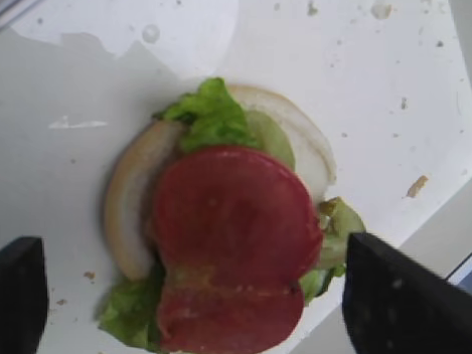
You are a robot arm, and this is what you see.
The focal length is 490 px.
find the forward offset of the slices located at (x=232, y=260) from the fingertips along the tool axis Approximately 2.6 cm
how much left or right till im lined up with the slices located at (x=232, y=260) Right by 1.1 cm
